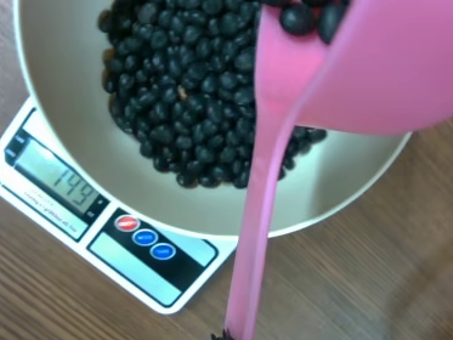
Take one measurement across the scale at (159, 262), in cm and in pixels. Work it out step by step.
True size: about 15.2 cm
Edge pixels: (0, 139), (204, 282)
Size in pixels = sqrt((204 - 0)^2 + (282 - 139)^2) = 249 px
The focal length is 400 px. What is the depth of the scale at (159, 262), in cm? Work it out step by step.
Depth = focal length * true size / size in pixels = 400 * 15.2 / 249 = 24.4 cm
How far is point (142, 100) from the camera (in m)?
0.199
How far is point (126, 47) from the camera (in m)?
0.194
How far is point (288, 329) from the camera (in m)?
0.292
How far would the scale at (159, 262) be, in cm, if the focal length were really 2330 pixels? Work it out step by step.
Depth = focal length * true size / size in pixels = 2330 * 15.2 / 249 = 142.2 cm
